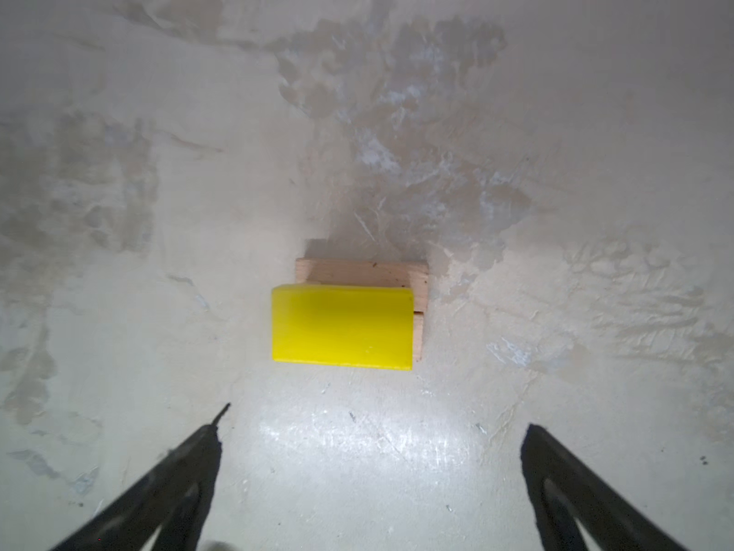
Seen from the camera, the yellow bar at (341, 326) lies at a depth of 0.132m.
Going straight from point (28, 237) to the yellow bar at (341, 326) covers 0.239m.
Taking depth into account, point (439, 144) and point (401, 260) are 0.065m apart.
